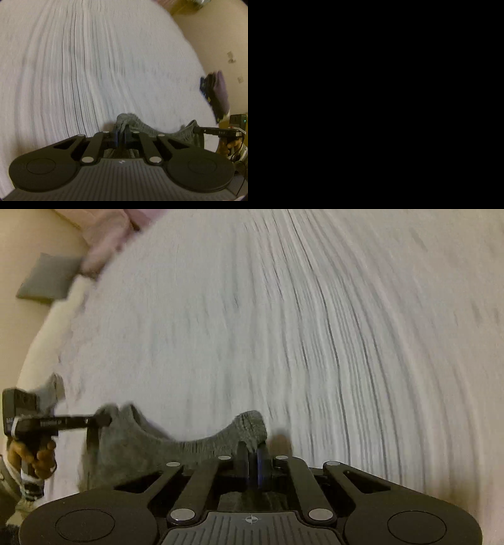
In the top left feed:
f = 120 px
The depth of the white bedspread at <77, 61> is 19.7 centimeters.
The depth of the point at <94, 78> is 20.6 centimeters.
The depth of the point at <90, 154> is 6.8 centimeters.
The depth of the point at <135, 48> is 31.3 centimeters.
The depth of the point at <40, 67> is 15.1 centimeters.
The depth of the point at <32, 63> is 14.3 centimeters.
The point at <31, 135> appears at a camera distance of 10.6 centimeters.
